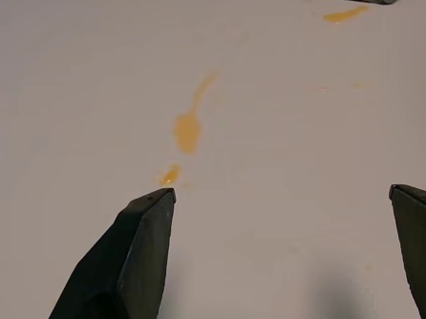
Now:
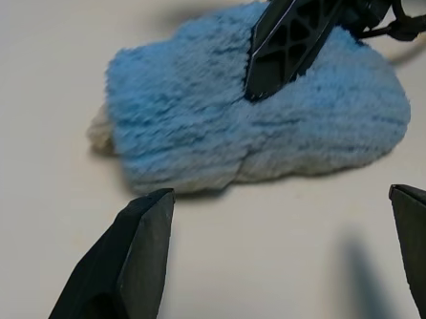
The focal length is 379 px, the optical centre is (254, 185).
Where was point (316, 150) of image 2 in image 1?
moved
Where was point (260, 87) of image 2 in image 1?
moved
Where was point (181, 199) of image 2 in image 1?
hidden
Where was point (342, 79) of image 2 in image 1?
moved
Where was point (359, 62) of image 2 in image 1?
moved
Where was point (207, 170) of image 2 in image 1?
moved
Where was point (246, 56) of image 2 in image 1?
moved
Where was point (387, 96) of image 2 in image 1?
moved
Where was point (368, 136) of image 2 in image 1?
moved
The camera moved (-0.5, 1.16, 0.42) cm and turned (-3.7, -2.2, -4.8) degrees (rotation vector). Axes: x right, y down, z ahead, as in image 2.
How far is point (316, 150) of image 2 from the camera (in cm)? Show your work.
In image 1: it moved, so can't triangulate
Depth ≈ 18.4 cm
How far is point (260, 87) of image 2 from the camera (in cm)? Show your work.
In image 1: it moved, so can't triangulate
Depth ≈ 16.7 cm
